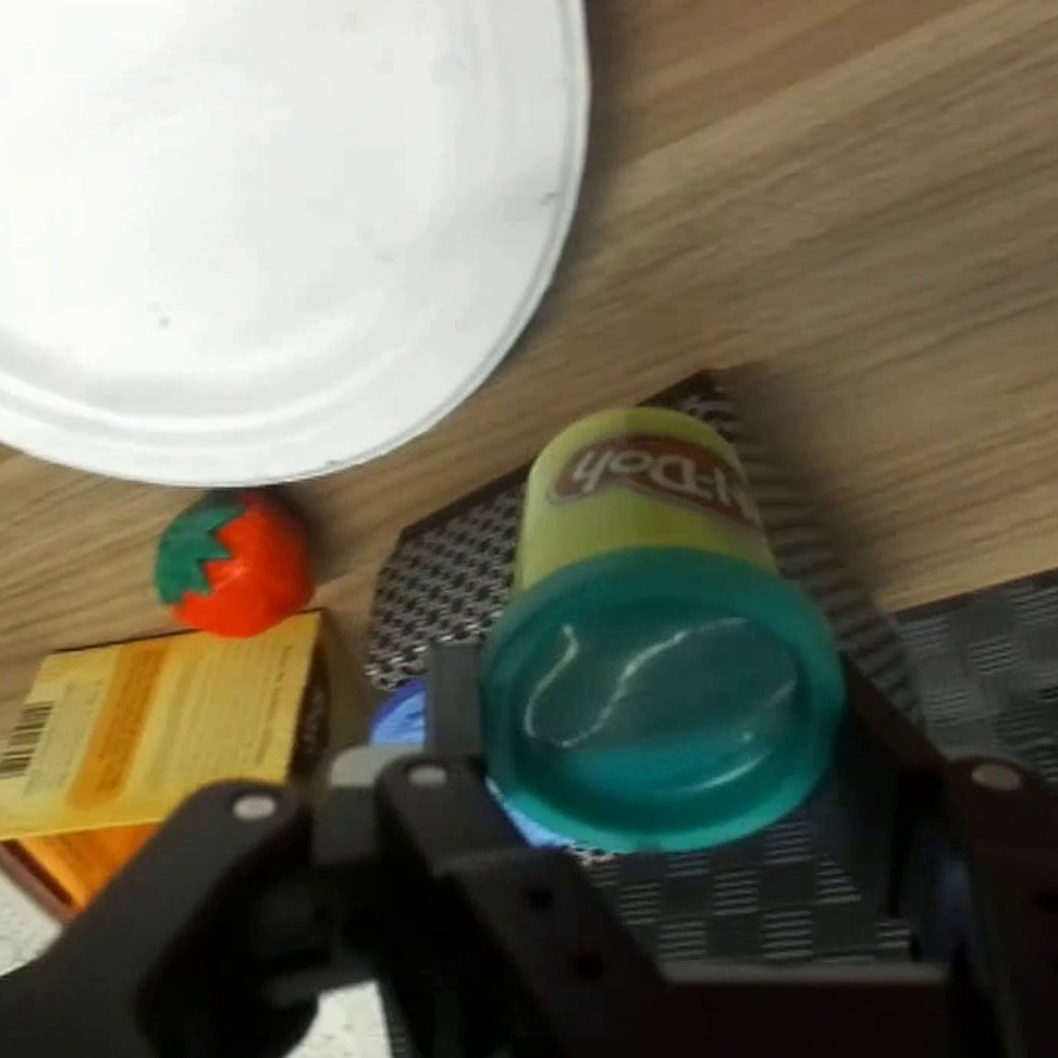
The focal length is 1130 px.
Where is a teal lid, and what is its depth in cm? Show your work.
Pixel: (667, 696)
Edges: (483, 699), (844, 699)
Size in the image = 844 - 483 = 361 px
Physical size ≈ 4.8 cm
Depth = focal length * physical size / size in the image = 1130 * 4.8 / 361 = 15.0 cm
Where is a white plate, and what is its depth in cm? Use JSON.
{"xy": [165, 225], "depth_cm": 28.9}
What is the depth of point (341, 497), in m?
0.348
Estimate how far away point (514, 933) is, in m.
0.091
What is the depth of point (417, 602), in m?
0.315
